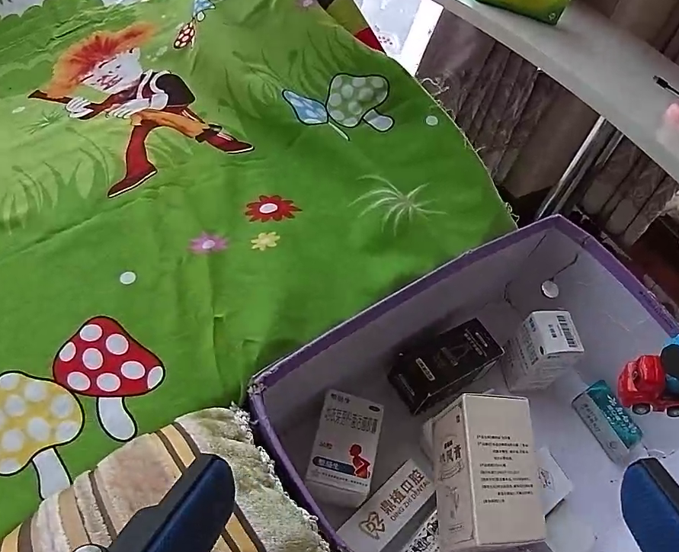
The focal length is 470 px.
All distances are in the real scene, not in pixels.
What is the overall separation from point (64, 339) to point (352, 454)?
186mm

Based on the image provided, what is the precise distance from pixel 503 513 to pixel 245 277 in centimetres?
20.2

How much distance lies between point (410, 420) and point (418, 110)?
25.3 cm

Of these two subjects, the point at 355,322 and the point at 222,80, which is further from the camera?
the point at 222,80

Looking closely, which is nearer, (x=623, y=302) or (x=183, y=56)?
(x=623, y=302)

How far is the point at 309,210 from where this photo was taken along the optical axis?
0.321m

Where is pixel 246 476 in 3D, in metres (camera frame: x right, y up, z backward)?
(-0.039, -0.077, -0.170)

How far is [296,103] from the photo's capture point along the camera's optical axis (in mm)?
356

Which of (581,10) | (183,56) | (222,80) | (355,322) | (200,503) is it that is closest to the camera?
(200,503)

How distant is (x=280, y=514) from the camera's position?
0.157 meters

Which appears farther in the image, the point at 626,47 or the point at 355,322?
the point at 626,47

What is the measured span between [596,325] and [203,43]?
443 millimetres

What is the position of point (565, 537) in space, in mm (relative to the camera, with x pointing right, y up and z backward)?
(154, -183, -265)

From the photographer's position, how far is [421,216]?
333 millimetres

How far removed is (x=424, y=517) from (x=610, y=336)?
0.234 m

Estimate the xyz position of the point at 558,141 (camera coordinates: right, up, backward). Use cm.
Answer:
(57.5, 37.8, -113.6)

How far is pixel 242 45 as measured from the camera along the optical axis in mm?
383

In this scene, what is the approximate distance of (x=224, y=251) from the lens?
0.281 metres

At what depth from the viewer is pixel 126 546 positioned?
0.074m

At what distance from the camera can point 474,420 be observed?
269mm

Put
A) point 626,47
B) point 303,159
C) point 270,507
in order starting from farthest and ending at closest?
1. point 626,47
2. point 303,159
3. point 270,507

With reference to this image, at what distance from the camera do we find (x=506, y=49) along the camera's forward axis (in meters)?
0.922

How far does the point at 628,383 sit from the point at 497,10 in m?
0.465
